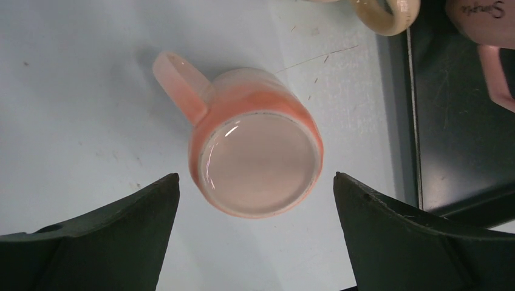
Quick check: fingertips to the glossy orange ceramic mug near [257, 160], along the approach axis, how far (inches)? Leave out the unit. 0.3
